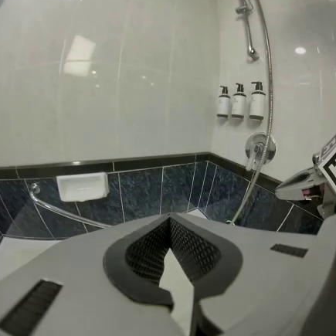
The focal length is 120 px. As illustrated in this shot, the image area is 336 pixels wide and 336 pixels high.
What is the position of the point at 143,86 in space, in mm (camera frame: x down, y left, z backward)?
(-342, 102, -421)

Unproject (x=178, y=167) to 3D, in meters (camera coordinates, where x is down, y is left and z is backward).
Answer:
(-0.004, -0.058, -0.675)

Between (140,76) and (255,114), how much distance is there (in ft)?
1.664

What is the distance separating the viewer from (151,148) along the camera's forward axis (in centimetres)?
55.5

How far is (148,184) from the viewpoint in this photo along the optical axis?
24.71 inches

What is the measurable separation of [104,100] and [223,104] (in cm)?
55.4

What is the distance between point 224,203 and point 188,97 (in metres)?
0.656

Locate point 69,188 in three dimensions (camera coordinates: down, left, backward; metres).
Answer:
(0.098, 0.427, -0.427)

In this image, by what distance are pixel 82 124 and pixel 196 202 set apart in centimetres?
88.4

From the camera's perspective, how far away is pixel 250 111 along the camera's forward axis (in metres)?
0.398

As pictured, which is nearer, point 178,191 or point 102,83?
point 102,83

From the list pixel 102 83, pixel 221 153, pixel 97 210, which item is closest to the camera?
pixel 102 83

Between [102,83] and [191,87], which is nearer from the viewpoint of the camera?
[102,83]

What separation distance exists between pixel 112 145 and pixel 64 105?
0.839 feet

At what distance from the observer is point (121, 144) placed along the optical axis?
1.583 ft

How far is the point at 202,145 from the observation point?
69.7 cm

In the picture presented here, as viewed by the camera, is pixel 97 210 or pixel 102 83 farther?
pixel 97 210

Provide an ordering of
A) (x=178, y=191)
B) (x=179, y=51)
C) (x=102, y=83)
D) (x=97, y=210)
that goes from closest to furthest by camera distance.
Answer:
(x=102, y=83), (x=179, y=51), (x=97, y=210), (x=178, y=191)

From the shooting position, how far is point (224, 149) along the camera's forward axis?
0.639 metres

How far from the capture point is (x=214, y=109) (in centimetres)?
63.1

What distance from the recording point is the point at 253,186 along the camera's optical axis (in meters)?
0.476

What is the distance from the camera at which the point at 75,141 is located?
38.9cm

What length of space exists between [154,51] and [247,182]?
77.0cm
